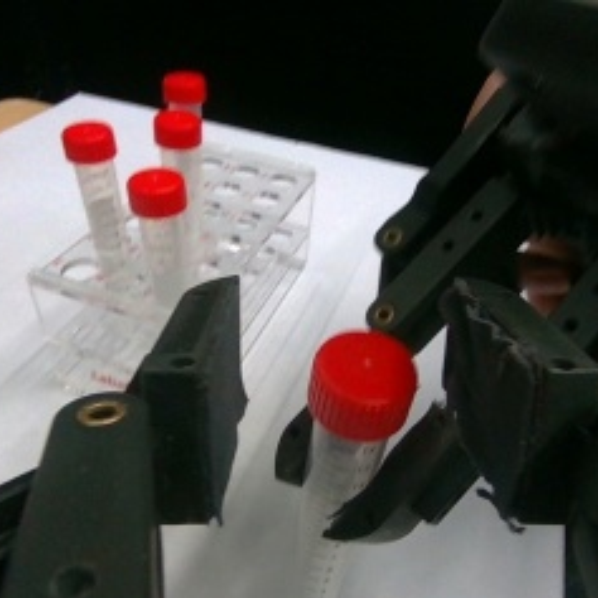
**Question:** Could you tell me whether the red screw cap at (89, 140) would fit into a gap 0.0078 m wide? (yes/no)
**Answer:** no

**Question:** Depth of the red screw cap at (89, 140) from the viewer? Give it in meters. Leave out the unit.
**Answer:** 0.222

